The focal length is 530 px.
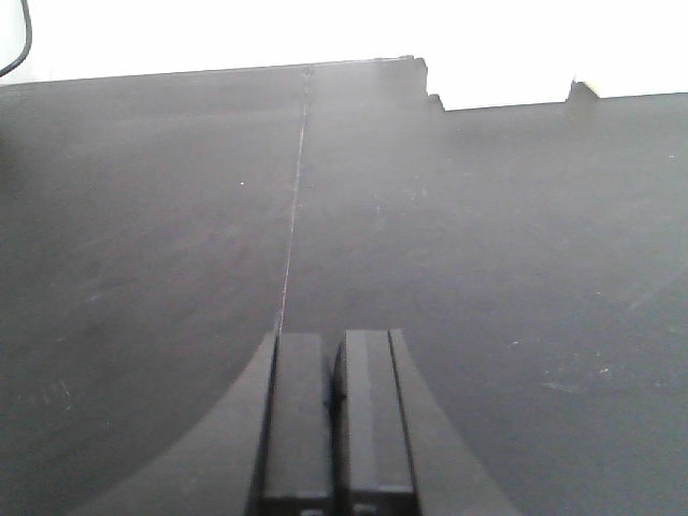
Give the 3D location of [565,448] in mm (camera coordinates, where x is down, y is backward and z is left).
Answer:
(100, -247, -109)

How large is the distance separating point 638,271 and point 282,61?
0.559m

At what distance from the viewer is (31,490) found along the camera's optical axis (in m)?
0.249

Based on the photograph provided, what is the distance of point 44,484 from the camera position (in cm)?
25.2

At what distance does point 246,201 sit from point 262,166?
0.064 m

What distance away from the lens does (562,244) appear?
0.370m

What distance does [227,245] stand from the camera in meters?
0.403

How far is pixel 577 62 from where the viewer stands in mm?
529

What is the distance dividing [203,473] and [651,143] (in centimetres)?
52.1

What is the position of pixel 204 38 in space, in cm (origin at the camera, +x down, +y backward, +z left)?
(-26.9, -73.7, 17.4)

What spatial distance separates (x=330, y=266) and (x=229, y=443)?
0.294 metres

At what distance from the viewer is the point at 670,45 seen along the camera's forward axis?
1.696ft

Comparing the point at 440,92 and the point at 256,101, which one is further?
the point at 256,101

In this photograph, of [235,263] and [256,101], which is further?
[256,101]

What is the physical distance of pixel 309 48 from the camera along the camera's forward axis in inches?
29.40

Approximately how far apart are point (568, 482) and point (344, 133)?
1.278ft

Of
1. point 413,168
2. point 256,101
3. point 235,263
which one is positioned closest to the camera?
point 235,263

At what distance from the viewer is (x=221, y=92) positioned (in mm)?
675

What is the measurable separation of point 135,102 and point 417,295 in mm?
489

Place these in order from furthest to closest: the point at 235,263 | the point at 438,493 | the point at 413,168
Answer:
the point at 413,168
the point at 235,263
the point at 438,493

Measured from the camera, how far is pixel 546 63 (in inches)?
20.76

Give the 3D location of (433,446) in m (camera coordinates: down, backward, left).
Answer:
(0.032, -0.079, -0.015)

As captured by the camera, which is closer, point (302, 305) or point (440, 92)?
point (302, 305)
